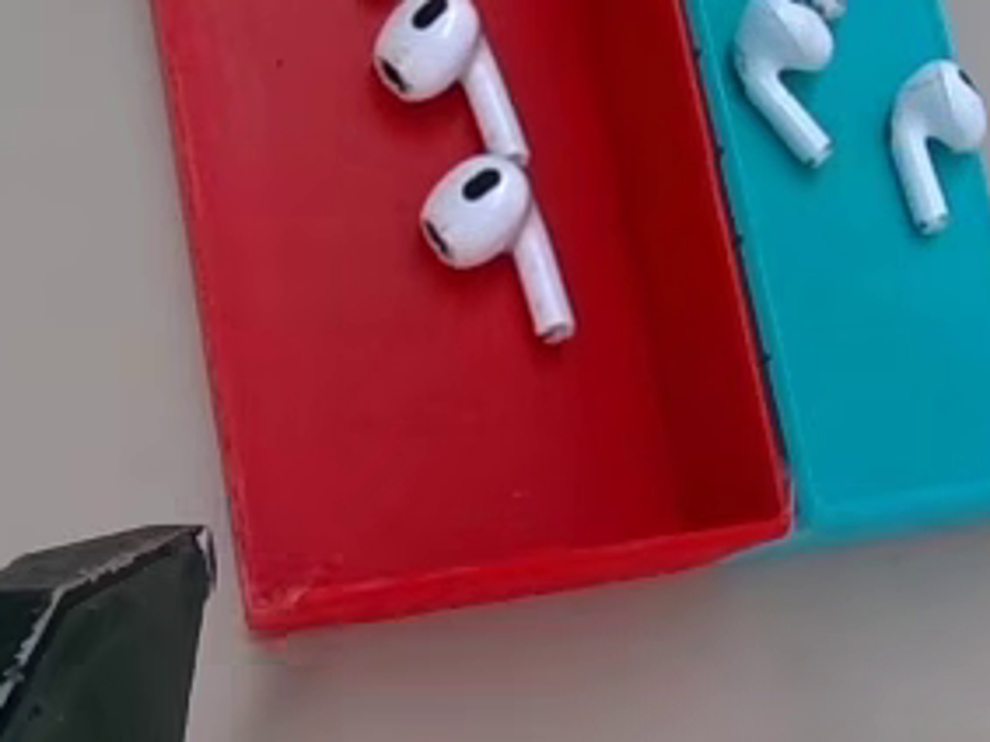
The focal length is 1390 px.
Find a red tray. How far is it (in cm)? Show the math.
Location: (421, 460)
Opposite edges: (181, 151), (693, 71)
Apparent size = √((693 − 181)² + (151 − 71)²) = 518 px
Real size ≈ 7.7 cm
Distance from the camera = focal length × real size ÷ apparent size = 1390 × 7.7 ÷ 518 = 20.7 cm
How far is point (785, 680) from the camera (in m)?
0.216
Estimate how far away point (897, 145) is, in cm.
24.3
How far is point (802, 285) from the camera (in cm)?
23.4
